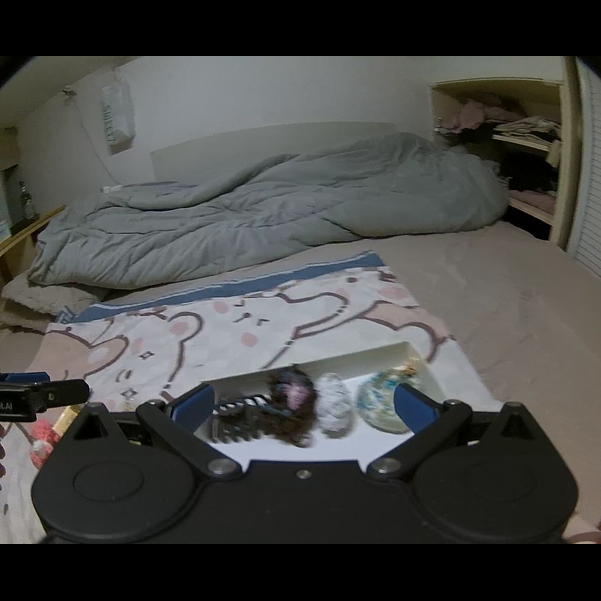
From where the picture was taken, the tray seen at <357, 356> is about 392 mm away.
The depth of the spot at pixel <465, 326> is 484 mm.
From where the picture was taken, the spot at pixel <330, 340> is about 478 mm away.
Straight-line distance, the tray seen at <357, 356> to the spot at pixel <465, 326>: 258 mm.
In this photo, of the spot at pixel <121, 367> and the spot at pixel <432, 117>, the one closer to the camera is the spot at pixel <121, 367>.
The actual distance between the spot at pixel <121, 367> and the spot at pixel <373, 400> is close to 476 mm.
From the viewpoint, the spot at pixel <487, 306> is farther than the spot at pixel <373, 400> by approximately 183 mm.
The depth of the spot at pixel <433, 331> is 424 mm.
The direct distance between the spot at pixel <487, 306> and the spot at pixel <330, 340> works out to 359 mm.
